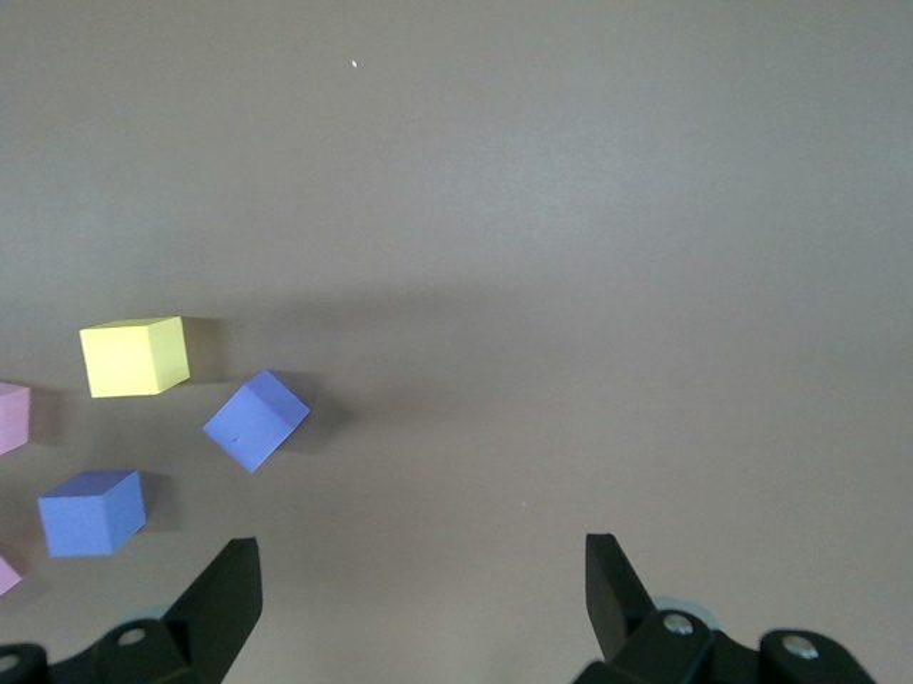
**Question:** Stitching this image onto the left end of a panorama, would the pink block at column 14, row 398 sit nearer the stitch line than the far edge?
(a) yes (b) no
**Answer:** b

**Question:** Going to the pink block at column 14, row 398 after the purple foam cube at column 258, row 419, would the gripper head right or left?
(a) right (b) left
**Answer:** b

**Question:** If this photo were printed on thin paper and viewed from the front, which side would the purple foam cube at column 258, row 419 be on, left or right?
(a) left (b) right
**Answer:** a

